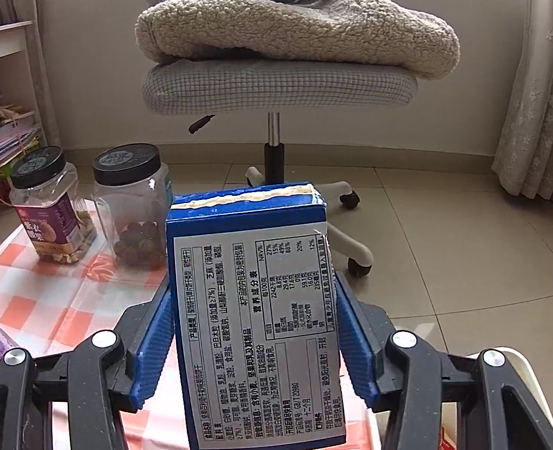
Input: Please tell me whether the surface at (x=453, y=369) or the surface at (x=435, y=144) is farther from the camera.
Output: the surface at (x=435, y=144)
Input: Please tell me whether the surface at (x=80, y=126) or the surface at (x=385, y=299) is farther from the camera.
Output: the surface at (x=80, y=126)
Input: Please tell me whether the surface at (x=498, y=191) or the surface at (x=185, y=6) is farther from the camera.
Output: the surface at (x=498, y=191)
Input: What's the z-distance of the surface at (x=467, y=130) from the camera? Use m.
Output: 1.172 m
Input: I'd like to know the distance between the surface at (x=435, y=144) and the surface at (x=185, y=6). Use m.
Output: 1.183 m
